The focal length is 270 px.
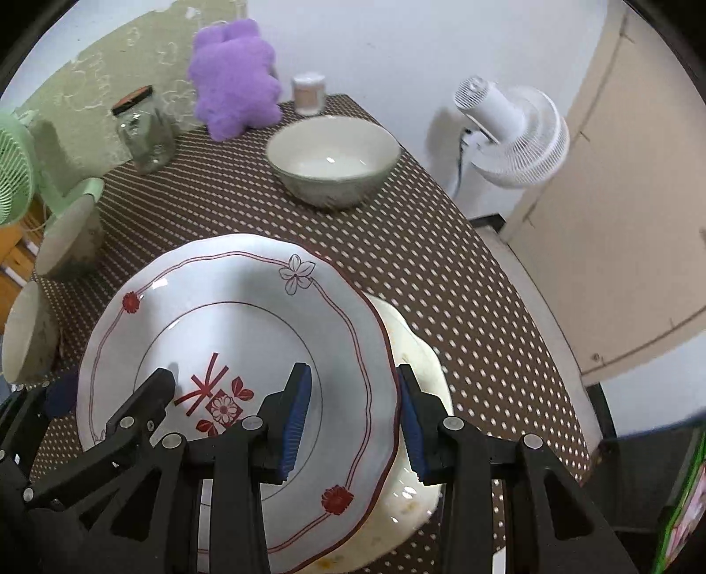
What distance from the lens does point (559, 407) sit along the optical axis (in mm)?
191

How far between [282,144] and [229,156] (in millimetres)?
147

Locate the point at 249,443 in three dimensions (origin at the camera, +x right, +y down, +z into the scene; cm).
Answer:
(-2.9, 4.1, 6.7)

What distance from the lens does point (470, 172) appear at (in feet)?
2.815

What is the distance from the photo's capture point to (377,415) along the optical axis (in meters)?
0.102

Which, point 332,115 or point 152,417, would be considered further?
point 332,115

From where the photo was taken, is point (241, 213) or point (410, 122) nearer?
point (241, 213)

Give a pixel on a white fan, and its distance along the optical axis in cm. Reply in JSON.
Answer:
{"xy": [517, 132], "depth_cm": 42.7}

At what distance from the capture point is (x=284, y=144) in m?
0.238

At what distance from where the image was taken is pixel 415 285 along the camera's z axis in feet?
0.795

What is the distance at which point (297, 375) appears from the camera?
10.6 cm

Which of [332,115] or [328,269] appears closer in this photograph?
[328,269]

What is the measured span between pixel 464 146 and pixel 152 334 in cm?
64.5

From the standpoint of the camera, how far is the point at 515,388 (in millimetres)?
202

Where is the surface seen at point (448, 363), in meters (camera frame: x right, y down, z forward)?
(0.080, 0.050, 0.210)

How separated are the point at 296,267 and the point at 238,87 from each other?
356mm

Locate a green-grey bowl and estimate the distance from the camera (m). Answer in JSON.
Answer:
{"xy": [332, 156], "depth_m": 0.270}

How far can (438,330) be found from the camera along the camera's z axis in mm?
223

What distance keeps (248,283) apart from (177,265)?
0.046m
